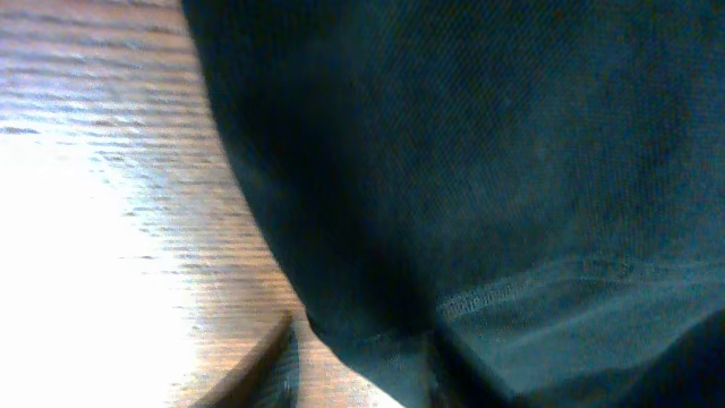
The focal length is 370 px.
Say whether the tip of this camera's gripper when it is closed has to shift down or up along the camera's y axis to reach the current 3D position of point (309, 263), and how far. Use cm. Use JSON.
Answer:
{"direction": "up", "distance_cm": 2.1}

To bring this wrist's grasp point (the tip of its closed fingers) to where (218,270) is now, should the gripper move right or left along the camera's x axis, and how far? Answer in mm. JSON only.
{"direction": "left", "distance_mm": 31}

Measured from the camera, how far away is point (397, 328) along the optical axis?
0.09 m

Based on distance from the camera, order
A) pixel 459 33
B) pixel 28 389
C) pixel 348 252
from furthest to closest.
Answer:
pixel 28 389, pixel 348 252, pixel 459 33

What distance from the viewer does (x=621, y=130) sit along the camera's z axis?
0.230 feet

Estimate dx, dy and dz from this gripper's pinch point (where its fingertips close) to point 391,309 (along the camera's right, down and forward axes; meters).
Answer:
(0.007, -0.009, -0.007)

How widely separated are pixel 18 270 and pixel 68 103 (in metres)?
0.04

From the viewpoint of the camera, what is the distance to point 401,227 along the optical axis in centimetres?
7.3

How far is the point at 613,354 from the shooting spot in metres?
0.11

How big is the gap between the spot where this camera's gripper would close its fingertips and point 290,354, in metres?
0.02

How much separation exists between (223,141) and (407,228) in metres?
0.04

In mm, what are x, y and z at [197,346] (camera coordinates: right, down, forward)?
(-45, 38, 98)

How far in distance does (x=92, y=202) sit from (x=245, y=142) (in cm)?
3.5

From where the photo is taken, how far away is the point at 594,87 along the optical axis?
2.53 inches

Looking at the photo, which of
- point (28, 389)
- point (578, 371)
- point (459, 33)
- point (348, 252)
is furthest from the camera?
point (578, 371)

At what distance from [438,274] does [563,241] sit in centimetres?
3.0

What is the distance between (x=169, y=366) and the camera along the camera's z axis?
10.1 cm

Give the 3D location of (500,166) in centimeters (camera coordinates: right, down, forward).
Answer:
(2.6, -0.7, 6.9)

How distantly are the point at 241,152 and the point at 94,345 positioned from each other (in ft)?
0.23

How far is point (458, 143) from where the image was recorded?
0.214ft

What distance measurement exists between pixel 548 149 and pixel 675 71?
0.080ft

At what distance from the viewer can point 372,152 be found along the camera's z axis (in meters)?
0.06

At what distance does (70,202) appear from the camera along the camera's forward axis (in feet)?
0.23

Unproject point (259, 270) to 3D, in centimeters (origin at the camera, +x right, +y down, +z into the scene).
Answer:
(-2.3, 1.4, 8.1)

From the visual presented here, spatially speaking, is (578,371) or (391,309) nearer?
(391,309)

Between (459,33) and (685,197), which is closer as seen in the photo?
(459,33)
